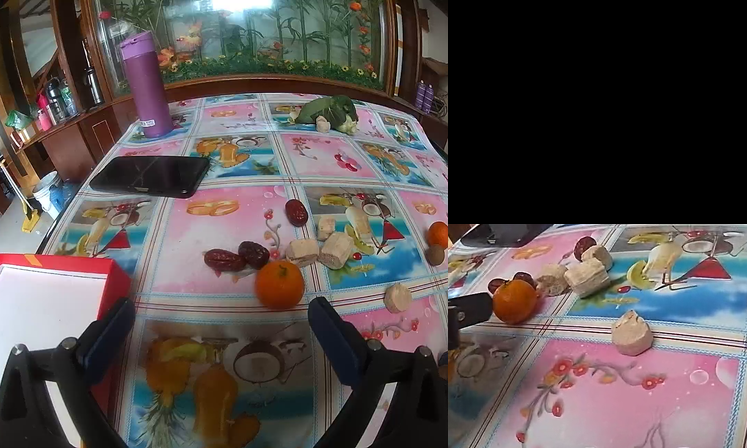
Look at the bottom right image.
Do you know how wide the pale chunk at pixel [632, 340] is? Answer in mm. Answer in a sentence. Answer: I'd put it at 22 mm.
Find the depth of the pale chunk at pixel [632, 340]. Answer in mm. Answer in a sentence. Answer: I'd say 164 mm.
